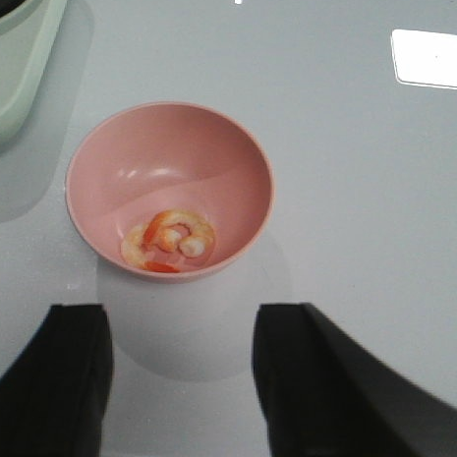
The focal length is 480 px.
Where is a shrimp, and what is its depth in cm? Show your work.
Position in the image: (192, 245)
Edges: (149, 223), (214, 241)
Apparent size = √((214 − 149)² + (241 − 223)²) = 67 px
True size ≈ 4.7 cm
Distance from the camera = focal length × true size ÷ apparent size = 480 × 4.7 ÷ 67 = 33.7 cm
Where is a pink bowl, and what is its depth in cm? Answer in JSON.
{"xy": [157, 157], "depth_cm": 36.1}
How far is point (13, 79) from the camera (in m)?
0.350
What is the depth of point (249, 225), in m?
0.310
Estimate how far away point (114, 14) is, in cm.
47.7
